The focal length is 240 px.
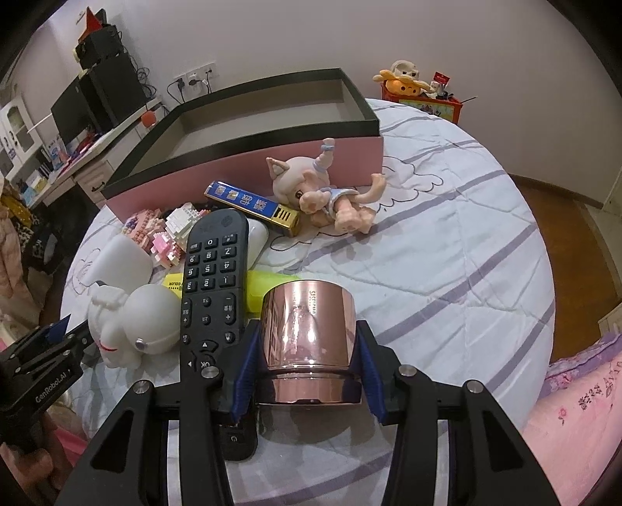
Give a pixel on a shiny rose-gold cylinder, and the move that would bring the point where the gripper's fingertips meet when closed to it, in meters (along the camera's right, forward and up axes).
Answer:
[307,331], offset (-0.001, -0.035, 0.011)

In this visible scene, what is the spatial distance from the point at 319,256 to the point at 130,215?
0.698 feet

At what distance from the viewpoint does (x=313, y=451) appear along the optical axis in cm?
9.1

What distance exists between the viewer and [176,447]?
94 mm

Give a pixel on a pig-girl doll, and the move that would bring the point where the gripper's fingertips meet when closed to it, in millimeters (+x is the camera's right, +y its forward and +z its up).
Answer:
(323, 195), offset (9, 12, 80)

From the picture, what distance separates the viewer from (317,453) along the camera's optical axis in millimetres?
90

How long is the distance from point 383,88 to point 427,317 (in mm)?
1083

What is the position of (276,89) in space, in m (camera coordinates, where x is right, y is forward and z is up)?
(-0.047, 0.294, 0.273)

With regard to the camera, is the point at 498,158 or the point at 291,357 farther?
the point at 498,158

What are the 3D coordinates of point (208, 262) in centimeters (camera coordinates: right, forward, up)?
(-5.7, 13.3, 0.3)

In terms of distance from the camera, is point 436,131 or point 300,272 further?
point 436,131

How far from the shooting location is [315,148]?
0.535ft

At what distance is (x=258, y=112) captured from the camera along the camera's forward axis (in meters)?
0.315

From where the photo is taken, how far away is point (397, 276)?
0.137 m

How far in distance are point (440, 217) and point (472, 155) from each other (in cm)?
12.6

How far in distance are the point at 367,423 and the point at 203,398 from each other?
7.8 cm

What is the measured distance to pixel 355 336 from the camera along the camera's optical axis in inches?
3.98

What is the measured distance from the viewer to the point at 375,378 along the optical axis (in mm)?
75

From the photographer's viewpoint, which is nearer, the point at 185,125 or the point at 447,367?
the point at 447,367

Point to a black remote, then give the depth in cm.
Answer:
(214, 288), 12.5 cm
